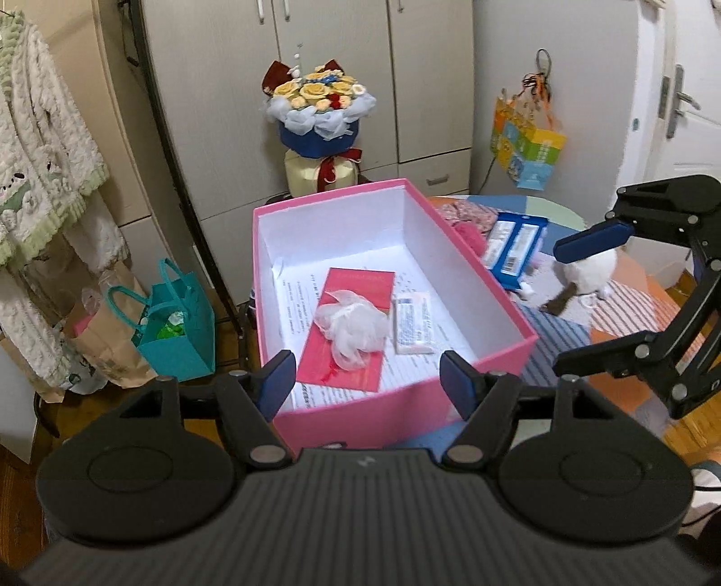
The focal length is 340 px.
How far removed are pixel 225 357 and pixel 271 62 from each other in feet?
3.233

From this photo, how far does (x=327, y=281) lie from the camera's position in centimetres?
44.4

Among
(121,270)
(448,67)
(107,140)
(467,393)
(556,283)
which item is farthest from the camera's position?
(448,67)

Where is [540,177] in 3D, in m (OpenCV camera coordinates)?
(0.519, -0.293, 0.860)

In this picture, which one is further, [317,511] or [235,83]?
[235,83]

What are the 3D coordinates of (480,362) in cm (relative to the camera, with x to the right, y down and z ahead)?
(8.1, 5.9, 21.8)

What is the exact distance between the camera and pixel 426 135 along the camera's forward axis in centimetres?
113.2

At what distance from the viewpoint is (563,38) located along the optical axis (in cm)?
63.6

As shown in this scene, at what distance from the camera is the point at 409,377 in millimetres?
335

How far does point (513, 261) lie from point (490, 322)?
146 mm

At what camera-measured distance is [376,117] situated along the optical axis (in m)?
1.014

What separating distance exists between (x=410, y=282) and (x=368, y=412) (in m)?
0.244

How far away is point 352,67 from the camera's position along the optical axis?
2.884 feet

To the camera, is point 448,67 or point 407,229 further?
point 448,67

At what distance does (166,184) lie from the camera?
42.57 inches

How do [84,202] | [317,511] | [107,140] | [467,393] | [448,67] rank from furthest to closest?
[448,67] > [107,140] > [84,202] > [467,393] > [317,511]

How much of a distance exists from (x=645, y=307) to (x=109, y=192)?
4.575ft

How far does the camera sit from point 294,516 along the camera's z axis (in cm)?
4.1

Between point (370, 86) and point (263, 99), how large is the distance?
0.337 metres

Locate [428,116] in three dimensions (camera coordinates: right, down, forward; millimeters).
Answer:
(231, -569, 1085)

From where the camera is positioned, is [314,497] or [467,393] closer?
[314,497]

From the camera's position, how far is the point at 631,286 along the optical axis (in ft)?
1.336

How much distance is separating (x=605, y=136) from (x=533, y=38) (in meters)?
0.391
